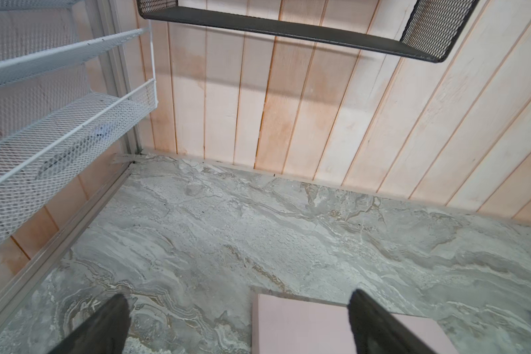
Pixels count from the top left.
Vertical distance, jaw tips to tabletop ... 0.197 metres
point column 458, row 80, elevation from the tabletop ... 0.209 metres
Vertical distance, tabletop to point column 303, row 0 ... 0.282 metres
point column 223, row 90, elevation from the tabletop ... 0.137 metres
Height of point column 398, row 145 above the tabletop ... 0.090 metres
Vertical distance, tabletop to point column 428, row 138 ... 0.113 metres
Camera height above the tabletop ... 0.296 metres
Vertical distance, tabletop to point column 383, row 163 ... 0.049 metres
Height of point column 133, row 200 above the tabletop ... 0.000 metres
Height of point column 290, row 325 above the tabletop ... 0.000 metres
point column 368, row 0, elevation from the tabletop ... 0.291 metres
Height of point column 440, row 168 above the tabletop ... 0.061 metres
